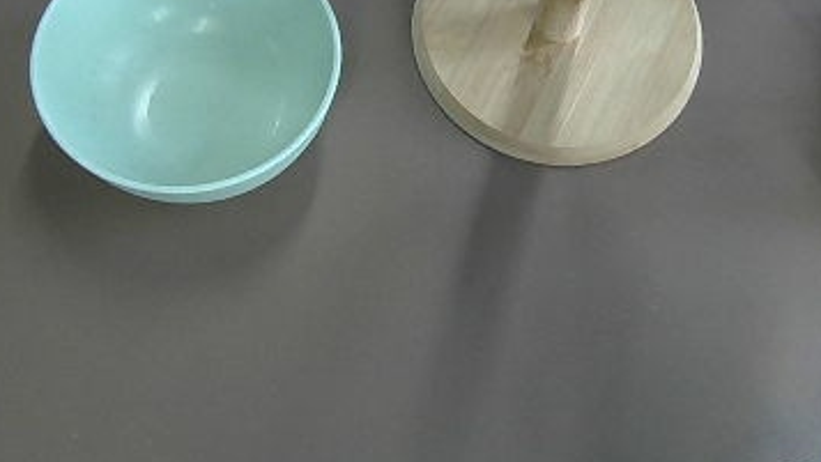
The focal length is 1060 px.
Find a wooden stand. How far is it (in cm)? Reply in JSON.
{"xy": [557, 37], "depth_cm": 53.5}
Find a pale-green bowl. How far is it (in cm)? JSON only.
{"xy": [185, 63], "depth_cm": 51.7}
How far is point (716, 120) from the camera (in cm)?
54.4
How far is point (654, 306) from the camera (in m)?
0.502
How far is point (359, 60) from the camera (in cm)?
54.1
